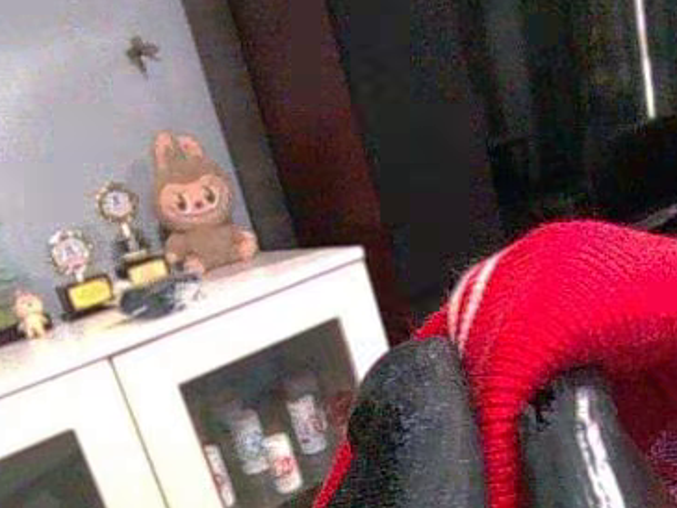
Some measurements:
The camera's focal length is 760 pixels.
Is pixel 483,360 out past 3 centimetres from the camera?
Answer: yes
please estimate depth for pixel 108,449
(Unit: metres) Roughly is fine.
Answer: 0.90 metres
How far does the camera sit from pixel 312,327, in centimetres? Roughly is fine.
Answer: 104 centimetres
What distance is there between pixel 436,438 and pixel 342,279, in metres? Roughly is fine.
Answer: 1.00 metres
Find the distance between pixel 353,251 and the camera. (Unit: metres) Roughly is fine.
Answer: 1.08 metres
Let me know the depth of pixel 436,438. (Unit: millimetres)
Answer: 66 millimetres
